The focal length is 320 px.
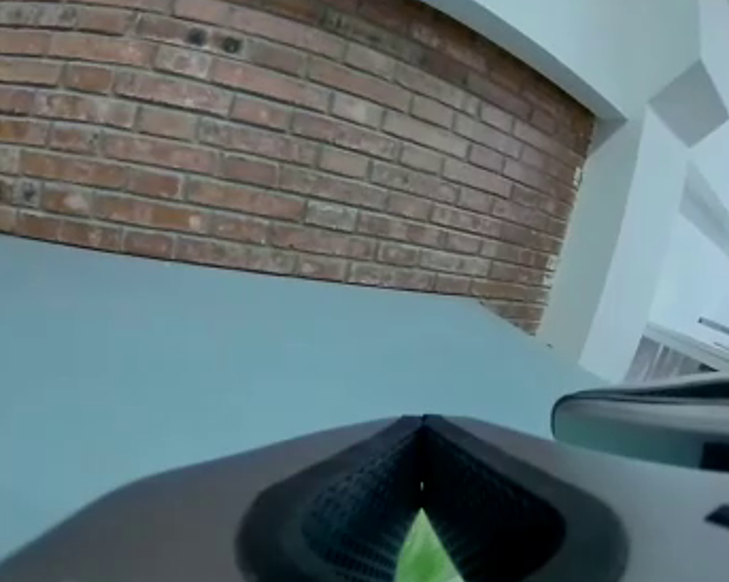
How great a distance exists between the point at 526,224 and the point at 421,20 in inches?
24.04

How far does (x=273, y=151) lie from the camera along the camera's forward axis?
0.595m

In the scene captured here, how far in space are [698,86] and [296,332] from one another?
1471 millimetres

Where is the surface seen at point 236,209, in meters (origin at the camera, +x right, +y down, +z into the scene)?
(-0.254, -0.157, 0.611)

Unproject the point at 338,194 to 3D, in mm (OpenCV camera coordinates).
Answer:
(-57, -203, 660)

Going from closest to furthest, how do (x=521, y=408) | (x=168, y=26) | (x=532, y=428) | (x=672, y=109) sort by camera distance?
1. (x=532, y=428)
2. (x=521, y=408)
3. (x=168, y=26)
4. (x=672, y=109)

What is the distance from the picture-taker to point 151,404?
0.261 meters

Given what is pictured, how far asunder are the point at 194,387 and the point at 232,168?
44.2 centimetres

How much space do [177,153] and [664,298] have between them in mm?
2170

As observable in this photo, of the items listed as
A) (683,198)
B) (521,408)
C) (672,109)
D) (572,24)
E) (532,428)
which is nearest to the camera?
(532,428)

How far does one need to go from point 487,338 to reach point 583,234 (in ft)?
1.931

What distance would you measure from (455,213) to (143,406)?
718mm

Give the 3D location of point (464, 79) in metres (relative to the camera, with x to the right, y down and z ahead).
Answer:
(0.226, -0.509, 0.646)

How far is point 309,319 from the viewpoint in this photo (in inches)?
20.21

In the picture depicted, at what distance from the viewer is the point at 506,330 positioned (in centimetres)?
64.7

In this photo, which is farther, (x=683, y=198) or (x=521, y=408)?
(x=683, y=198)

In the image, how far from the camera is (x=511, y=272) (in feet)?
2.873

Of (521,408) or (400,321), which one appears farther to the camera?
(400,321)

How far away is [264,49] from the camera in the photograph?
522 millimetres

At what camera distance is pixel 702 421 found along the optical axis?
0.059m

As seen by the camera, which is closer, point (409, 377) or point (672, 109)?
point (409, 377)

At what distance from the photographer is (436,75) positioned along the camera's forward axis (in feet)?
2.057

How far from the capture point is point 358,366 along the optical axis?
410mm
